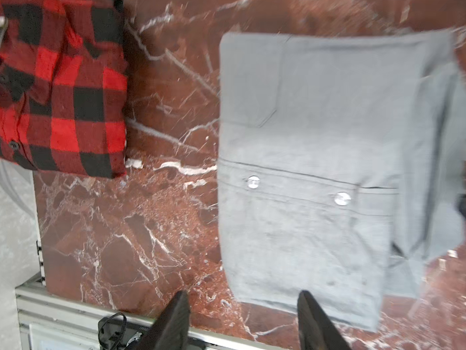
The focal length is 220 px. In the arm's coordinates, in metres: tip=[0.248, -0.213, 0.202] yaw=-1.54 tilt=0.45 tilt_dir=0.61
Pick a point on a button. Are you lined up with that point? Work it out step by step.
Button: pixel (341, 199)
Going straight down, the gripper lands at: (276, 216)
Error right in the picture ≈ 0.062 m
Error up in the picture ≈ 0.019 m
Picture right, in the arm's axes = (cos(yaw), sin(yaw)) = (cos(-1.54), sin(-1.54)) = (0.031, -1.000)
Picture up, in the arm's axes = (-sin(yaw), cos(yaw)) = (1.000, 0.031)
Move = error right × picture right + error up × picture up = 0.062 × (0.031, -1.000) + 0.019 × (1.000, 0.031) = (0.021, -0.061) m
Target = tip + move = (0.248, -0.213) + (0.021, -0.061) = (0.269, -0.274) m
Distance to move = √(0.021² + (-0.061)²) = 0.065 m
Lined up (within 0.02 m)? 0.065 ≥ 0.02, so no
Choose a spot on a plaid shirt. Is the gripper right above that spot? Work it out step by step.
Plaid shirt: pixel (36, 94)
Going straight down, the gripper lands at: (276, 216)
Error right in the picture ≈ -0.297 m
Error up in the picture ≈ 0.130 m
Picture right, in the arm's axes = (cos(yaw), sin(yaw)) = (cos(-1.54), sin(-1.54)) = (0.031, -1.000)
Picture up, in the arm's axes = (-sin(yaw), cos(yaw)) = (1.000, 0.031)
Move = error right × picture right + error up × picture up = -0.297 × (0.031, -1.000) + 0.130 × (1.000, 0.031) = (0.121, 0.301) m
Target = tip + move = (0.248, -0.213) + (0.121, 0.301) = (0.369, 0.088) m
Distance to move = √(0.121² + 0.301²) = 0.324 m
Lined up (within 0.02 m)? 0.324 ≥ 0.02, so no
